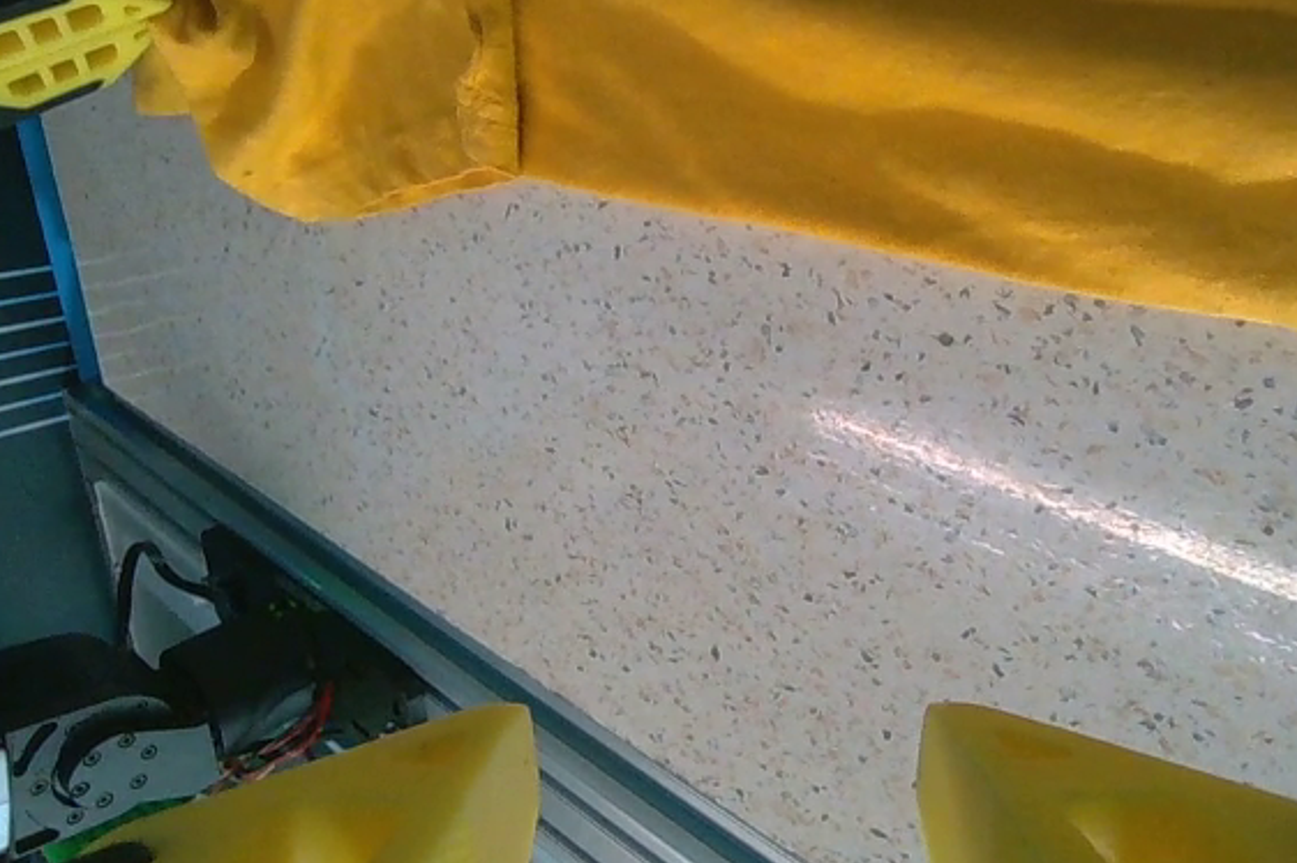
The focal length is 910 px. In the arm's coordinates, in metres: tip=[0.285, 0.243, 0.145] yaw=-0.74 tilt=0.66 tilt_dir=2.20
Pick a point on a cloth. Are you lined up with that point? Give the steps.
Cloth: pixel (1115, 72)
Spot straight below the gripper: (1101, 402)
Gap right in the image: about -0.003 m
Gap up in the image: about 0.067 m
Image right, in the arm's axes = (cos(yaw), sin(yaw)) = (cos(-0.74), sin(-0.74)) = (0.738, -0.674)
Image up, in the arm's axes = (-sin(yaw), cos(yaw)) = (0.674, 0.738)
Move = gap right * image right + gap up * image up = -0.003 * (0.738, -0.674) + 0.067 * (0.674, 0.738) = (0.043, 0.051) m
Goal = tip + move = (0.285, 0.243) + (0.043, 0.051) = (0.328, 0.294) m
Length of the move = sqrt(0.043^2 + 0.051^2) = 0.067 m
Lined up (within 0.02 m)? 0.067 >= 0.02, so no
